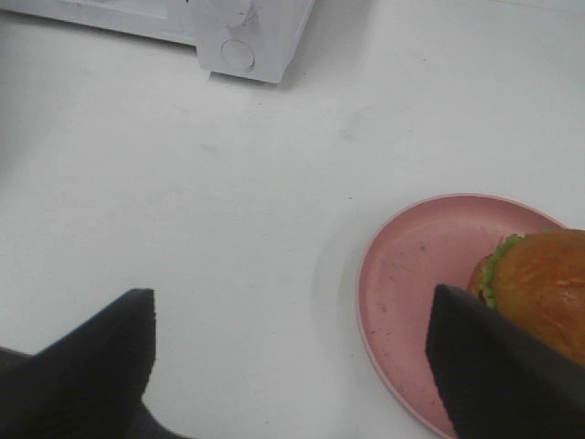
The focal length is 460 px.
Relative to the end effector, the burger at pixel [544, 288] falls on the right.
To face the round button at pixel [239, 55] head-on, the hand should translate 4.7 centimeters to the left and 4.5 centimeters up.
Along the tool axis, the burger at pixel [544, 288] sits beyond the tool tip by 14.3 centimeters.
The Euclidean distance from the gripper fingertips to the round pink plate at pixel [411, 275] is 28.1 centimeters.
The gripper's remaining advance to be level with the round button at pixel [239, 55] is 39.9 centimeters.
